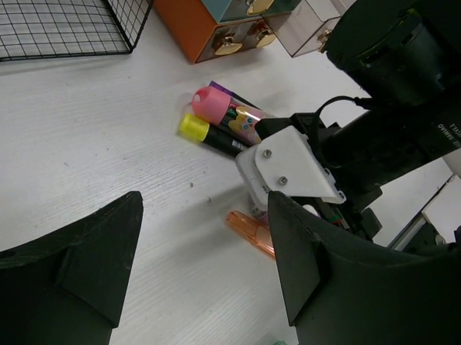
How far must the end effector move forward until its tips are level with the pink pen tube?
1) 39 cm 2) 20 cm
2
